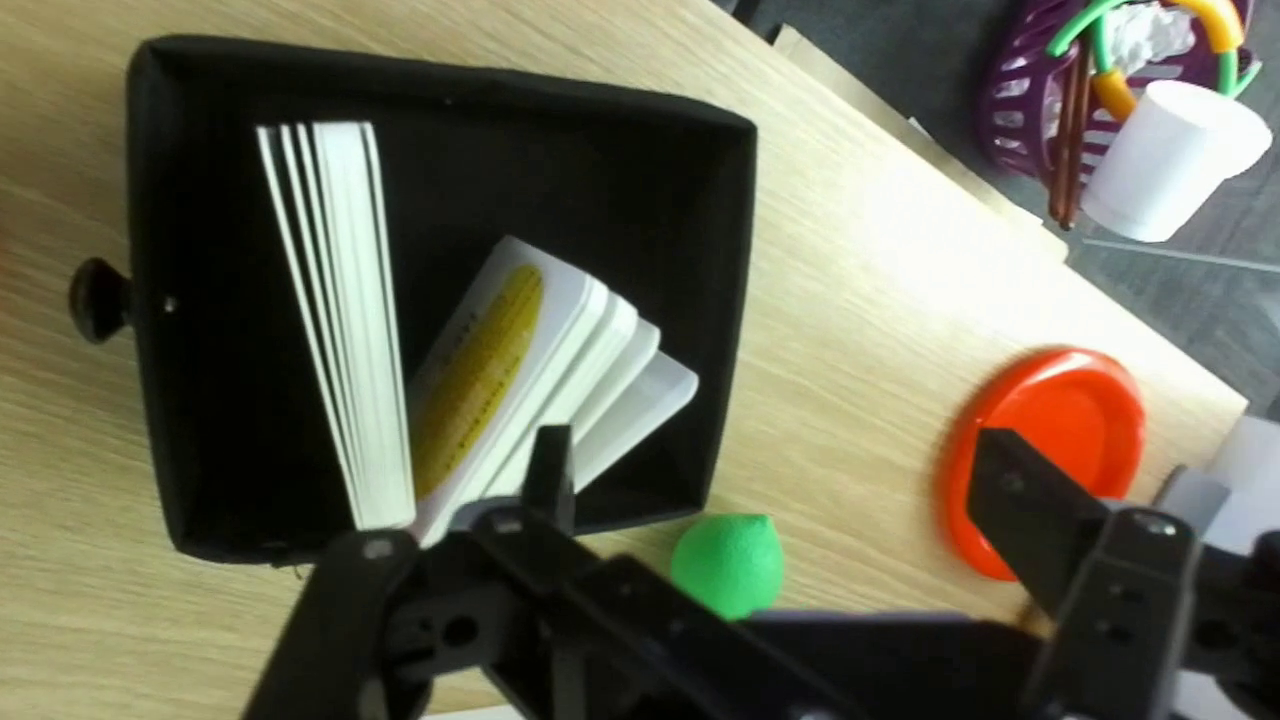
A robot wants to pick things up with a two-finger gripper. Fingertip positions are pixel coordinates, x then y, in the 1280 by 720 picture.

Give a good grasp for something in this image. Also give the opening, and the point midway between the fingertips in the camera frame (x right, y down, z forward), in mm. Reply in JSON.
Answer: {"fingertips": [[264, 323], [438, 303]], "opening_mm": 41, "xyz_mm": [-72, -13, 185]}

